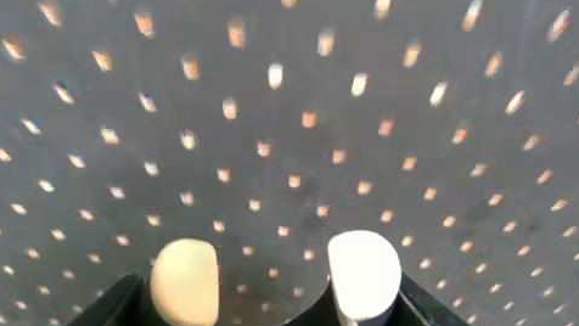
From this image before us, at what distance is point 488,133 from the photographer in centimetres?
14.7

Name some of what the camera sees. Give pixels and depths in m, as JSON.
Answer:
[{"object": "pegboard", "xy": [262, 79], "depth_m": 0.129}]

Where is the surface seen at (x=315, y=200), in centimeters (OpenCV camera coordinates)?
(1.0, 1.5, 15.9)

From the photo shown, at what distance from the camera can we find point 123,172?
5.69 inches

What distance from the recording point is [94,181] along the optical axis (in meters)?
0.146

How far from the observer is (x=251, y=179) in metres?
0.151

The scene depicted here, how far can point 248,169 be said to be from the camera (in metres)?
0.148

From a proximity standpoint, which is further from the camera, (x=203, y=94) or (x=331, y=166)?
(x=331, y=166)

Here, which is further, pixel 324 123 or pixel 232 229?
pixel 232 229

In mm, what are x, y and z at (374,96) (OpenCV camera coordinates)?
(28, -22, 136)

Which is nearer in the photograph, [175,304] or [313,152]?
[175,304]

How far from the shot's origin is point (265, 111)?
0.135 metres

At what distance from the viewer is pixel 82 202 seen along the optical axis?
0.151m

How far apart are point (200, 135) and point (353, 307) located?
8.3 centimetres

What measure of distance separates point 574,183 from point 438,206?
0.170 ft

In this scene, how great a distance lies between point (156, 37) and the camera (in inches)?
4.65

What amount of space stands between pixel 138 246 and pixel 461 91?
0.140 metres

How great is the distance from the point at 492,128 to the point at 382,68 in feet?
0.157
